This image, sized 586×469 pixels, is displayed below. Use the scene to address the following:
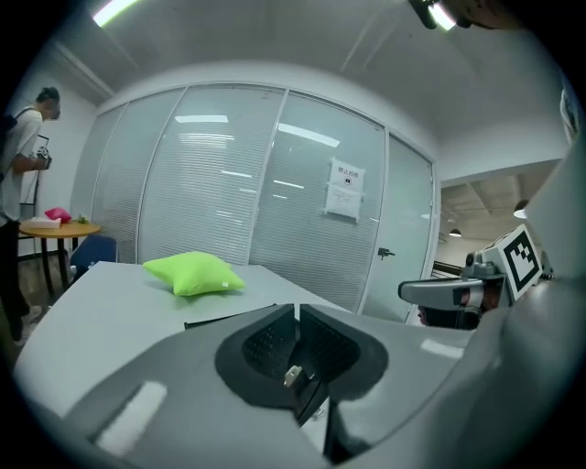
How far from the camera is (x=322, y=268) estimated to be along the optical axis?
1.09 meters

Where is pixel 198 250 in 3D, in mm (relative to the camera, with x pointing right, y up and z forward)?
(-734, -115, 918)

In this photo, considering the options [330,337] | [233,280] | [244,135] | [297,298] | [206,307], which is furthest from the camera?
[244,135]

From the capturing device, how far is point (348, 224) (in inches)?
43.46

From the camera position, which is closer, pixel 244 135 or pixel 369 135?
pixel 244 135

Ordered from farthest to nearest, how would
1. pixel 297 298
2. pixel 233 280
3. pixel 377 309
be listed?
pixel 377 309 > pixel 297 298 > pixel 233 280

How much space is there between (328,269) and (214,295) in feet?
2.84

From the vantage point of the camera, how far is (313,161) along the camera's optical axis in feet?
3.37

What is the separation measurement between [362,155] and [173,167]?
1.64 metres

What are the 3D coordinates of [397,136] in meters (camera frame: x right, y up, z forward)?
(1.160, 1.115, 1.146)

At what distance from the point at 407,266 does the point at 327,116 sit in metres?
1.75

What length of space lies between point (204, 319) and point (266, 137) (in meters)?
1.20

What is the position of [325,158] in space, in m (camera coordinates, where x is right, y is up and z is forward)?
(0.251, 0.642, 1.042)

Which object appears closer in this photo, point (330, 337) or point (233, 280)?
point (330, 337)

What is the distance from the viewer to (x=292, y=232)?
1035mm

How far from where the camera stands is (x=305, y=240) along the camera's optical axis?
1.05 meters

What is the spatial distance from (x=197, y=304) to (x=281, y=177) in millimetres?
944

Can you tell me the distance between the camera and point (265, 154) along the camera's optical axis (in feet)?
3.16

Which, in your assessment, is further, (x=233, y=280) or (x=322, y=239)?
(x=322, y=239)

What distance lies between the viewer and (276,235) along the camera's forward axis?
1.02 meters

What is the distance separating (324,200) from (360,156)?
574 millimetres

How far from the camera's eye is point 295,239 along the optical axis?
1.04 metres

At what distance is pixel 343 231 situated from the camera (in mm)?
1100
